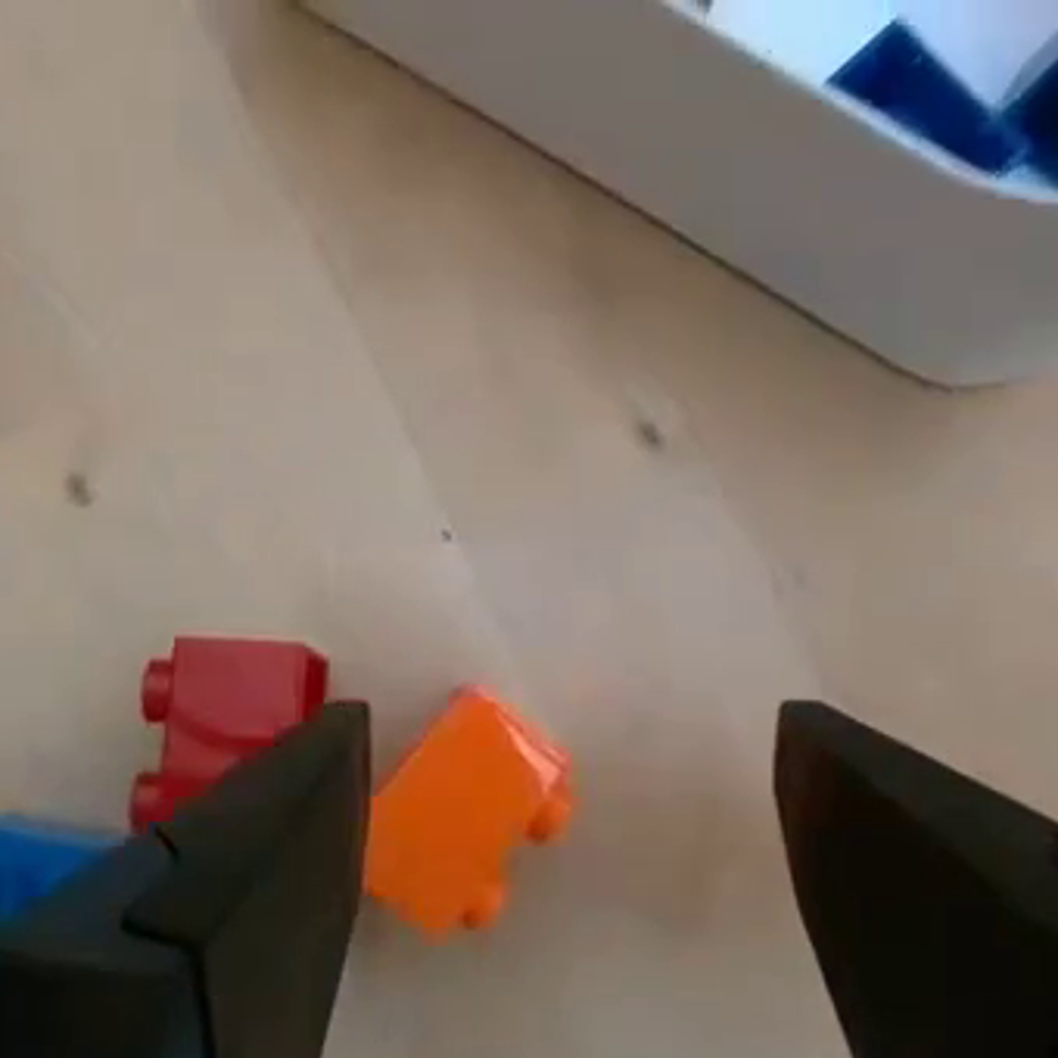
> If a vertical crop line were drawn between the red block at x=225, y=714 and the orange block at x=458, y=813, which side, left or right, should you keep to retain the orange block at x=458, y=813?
Right
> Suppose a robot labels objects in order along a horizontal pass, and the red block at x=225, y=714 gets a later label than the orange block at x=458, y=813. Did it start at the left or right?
Right
